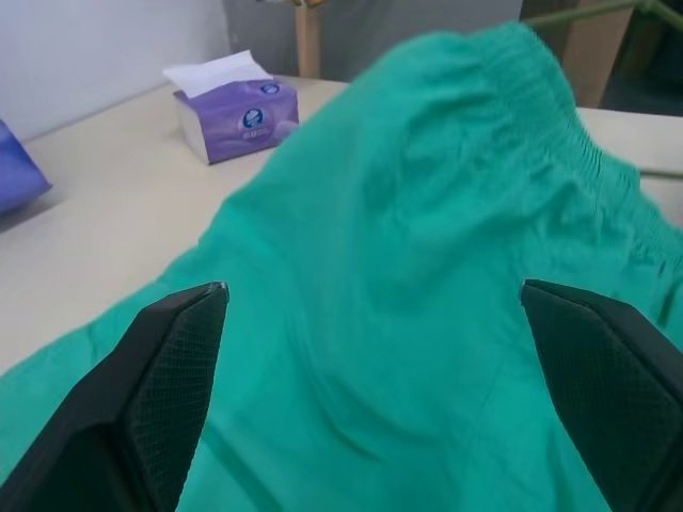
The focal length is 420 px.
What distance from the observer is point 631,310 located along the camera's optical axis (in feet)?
0.25

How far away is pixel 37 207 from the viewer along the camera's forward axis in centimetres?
39.1

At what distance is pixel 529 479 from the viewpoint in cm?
17.0

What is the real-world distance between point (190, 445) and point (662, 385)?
0.08 meters

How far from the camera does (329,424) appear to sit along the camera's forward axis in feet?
0.61

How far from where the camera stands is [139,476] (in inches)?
2.40

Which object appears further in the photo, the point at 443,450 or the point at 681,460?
the point at 443,450

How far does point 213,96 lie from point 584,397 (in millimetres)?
462

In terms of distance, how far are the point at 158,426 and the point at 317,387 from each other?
13.3cm

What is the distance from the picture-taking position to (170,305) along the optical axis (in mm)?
80

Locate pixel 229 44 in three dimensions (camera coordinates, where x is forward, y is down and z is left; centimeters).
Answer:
(74.8, -38.7, 20.1)

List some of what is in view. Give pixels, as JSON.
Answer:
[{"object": "fabric", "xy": [406, 277]}]

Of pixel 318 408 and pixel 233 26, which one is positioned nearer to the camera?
pixel 318 408

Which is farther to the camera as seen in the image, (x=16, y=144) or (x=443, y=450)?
(x=16, y=144)

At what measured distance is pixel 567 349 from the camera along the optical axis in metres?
0.08

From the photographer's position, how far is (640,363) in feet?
0.21

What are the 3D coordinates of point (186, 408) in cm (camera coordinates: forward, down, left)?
(7.6, 2.7, 2.8)
